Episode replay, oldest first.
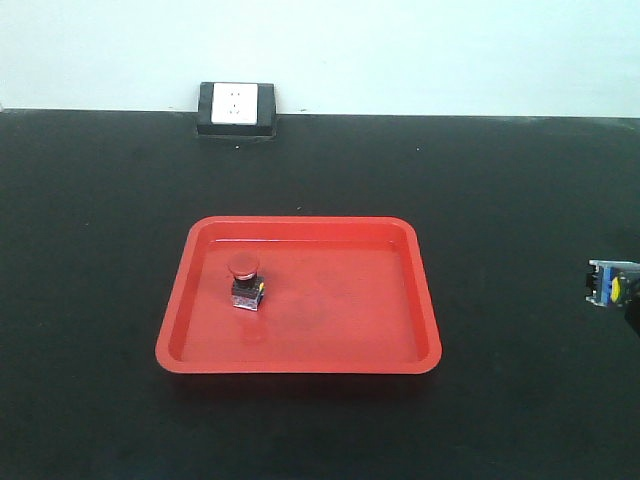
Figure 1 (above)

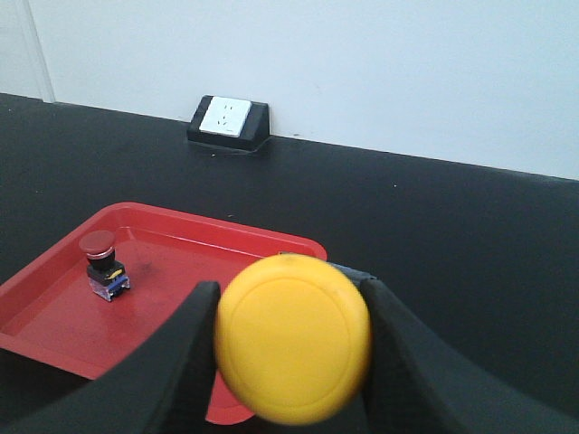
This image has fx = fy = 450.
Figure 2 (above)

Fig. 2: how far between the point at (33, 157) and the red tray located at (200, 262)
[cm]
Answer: It's about 47.9cm.
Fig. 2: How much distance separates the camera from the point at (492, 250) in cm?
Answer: About 61.1cm.
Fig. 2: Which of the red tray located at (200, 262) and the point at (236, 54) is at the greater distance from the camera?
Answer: The point at (236, 54) is further away.
